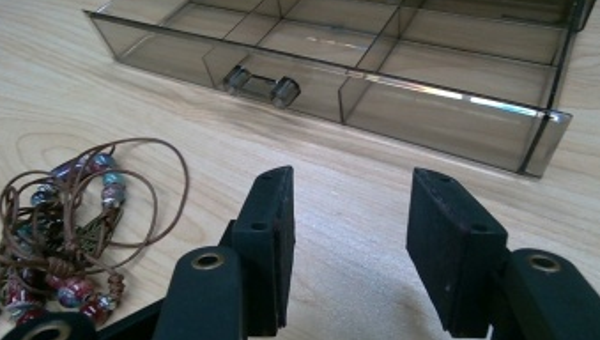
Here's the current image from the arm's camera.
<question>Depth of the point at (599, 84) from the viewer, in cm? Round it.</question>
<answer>About 16cm.</answer>
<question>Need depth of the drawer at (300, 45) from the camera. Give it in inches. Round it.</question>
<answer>About 8in.</answer>
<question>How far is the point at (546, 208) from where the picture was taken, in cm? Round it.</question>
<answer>About 13cm.</answer>
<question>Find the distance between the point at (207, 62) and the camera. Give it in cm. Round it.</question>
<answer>About 18cm.</answer>
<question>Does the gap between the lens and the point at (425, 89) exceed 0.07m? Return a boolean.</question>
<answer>True</answer>
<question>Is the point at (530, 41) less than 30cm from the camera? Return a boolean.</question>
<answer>True</answer>
